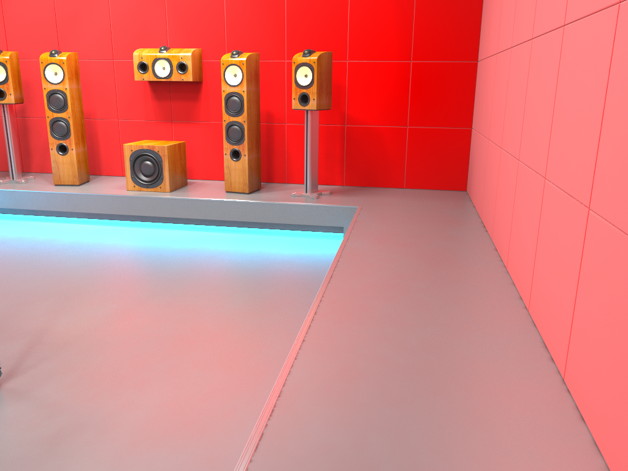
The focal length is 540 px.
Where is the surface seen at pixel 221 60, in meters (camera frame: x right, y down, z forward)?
(-0.67, -1.28, 3.96)

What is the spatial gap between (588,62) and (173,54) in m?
3.50

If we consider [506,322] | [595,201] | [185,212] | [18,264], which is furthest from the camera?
[185,212]

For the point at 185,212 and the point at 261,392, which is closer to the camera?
the point at 261,392

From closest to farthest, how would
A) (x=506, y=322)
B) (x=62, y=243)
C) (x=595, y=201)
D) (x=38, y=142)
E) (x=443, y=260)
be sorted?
1. (x=595, y=201)
2. (x=506, y=322)
3. (x=443, y=260)
4. (x=62, y=243)
5. (x=38, y=142)

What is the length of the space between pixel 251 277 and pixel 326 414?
177cm

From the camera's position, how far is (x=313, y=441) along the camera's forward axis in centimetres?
127

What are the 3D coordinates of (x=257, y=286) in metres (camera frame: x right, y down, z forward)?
(-0.31, 0.28, 2.95)

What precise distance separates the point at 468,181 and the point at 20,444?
11.7ft

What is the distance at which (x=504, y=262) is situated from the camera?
8.42ft

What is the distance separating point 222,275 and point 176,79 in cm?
200

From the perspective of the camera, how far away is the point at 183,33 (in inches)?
176

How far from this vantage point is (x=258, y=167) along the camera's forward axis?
14.0ft

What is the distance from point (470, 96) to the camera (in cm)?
421

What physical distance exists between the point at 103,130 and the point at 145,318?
2.85 m

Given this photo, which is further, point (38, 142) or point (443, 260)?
point (38, 142)

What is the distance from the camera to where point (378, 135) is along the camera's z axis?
4.41m

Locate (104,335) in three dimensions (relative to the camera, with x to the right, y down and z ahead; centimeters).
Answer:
(-91, 43, 236)

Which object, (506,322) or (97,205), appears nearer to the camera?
(506,322)

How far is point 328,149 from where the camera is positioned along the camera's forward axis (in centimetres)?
451

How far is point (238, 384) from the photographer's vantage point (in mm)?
1983

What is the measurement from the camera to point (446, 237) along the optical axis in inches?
120

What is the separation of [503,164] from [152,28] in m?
3.20
